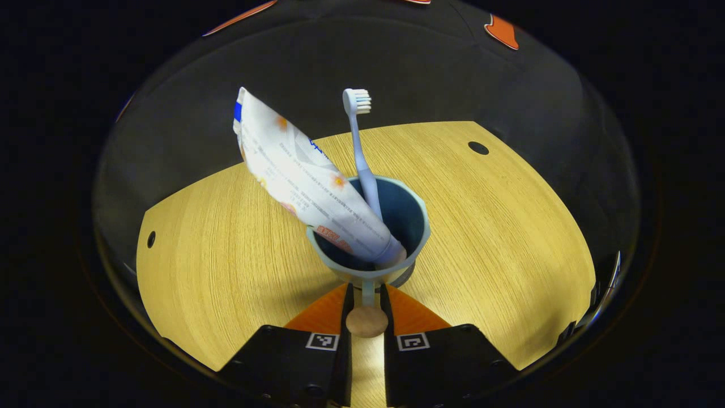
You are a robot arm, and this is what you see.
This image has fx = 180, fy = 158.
Could you estimate how far the point at [380, 115] is from the camera?
(a) 32.0 in
(b) 15.5 in
(c) 7.5 in
(b) 15.5 in
So how far away from us is the point at [285, 177] in this picture?
(a) 1.7 in
(b) 6.2 in
(c) 3.2 in
(d) 11.9 in
(c) 3.2 in
quick check: the point at [302, 334] or the point at [444, 138] closer to cam?
(a) the point at [302, 334]
(b) the point at [444, 138]
(a) the point at [302, 334]
What's the spatial distance between the point at [380, 115] and the point at [444, 138]?
(a) 4.3 in
(b) 7.0 in
(b) 7.0 in
